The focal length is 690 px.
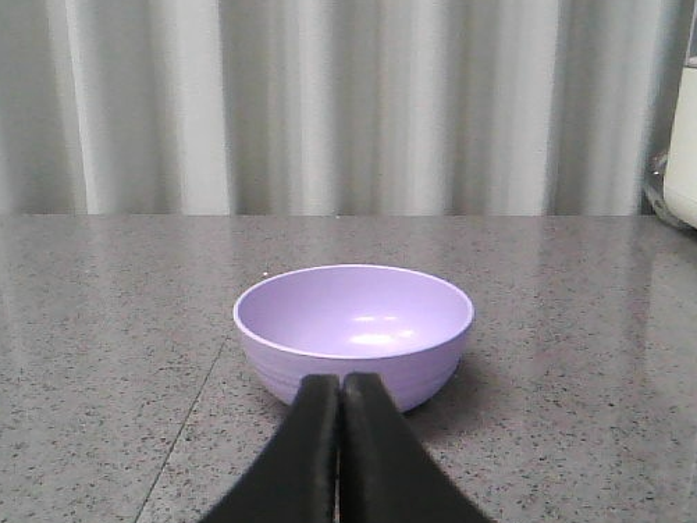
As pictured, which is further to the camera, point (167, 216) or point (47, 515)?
point (167, 216)

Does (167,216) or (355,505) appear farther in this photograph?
(167,216)

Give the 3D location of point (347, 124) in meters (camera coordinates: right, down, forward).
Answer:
(-0.002, -0.157, 0.790)

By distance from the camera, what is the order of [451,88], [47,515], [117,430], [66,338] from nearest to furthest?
[47,515] → [117,430] → [66,338] → [451,88]

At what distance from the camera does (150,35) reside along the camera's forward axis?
78.4cm

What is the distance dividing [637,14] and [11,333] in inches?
26.72

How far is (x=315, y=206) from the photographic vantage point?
2.647 feet

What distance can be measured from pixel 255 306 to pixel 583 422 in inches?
7.66

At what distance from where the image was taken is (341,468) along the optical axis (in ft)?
0.327

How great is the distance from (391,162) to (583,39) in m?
0.249

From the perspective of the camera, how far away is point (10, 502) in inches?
12.65

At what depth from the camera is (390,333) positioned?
17.12 inches

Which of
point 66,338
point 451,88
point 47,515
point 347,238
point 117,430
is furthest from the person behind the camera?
point 451,88

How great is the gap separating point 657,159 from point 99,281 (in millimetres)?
594

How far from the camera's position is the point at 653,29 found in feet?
2.409

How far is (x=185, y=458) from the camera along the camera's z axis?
0.352 m

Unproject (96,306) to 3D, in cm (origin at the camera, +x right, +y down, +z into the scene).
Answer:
(-19.7, 3.5, 54.3)

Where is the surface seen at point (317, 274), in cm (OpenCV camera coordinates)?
(-2.0, 0.9, 44.3)

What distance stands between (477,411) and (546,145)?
463 mm

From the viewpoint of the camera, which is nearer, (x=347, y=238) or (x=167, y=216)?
(x=347, y=238)

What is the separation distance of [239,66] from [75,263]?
287 millimetres

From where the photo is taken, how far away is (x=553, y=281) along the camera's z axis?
0.588 metres

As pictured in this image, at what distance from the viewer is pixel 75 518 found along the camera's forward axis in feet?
1.018
